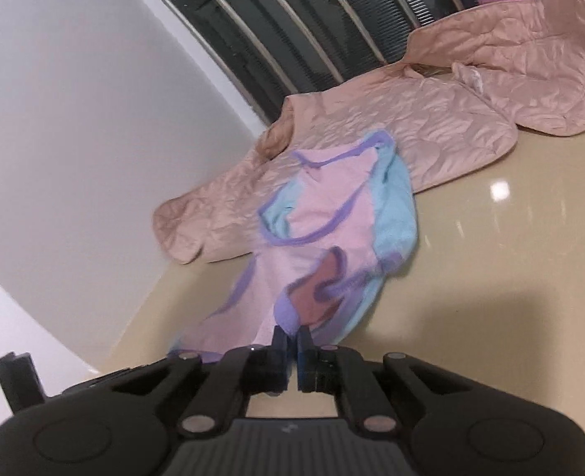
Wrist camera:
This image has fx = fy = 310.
For this image, is the quilted jacket at x=436, y=126 less than 86 cm away from the camera?
(1) Yes (2) No
-> (1) Yes
So how far away from us is the surface at x=96, y=326 in this picture?
(1) 109.8 cm (2) 51.3 cm (3) 235.1 cm (4) 503.2 cm
-> (2) 51.3 cm
Estimate the camera's range to the surface at x=164, y=356.
(1) 72.6 cm (2) 37.6 cm
-> (2) 37.6 cm
Any idea how far the surface at x=96, y=326 is from the surface at x=382, y=210?
(1) 26.5 cm (2) 56.4 cm (3) 5.8 cm (4) 12.4 cm
-> (2) 56.4 cm
Need depth of the surface at x=313, y=232 from the camera.
(1) 68.4 cm (2) 18.3 cm (3) 132.3 cm (4) 35.4 cm
-> (4) 35.4 cm
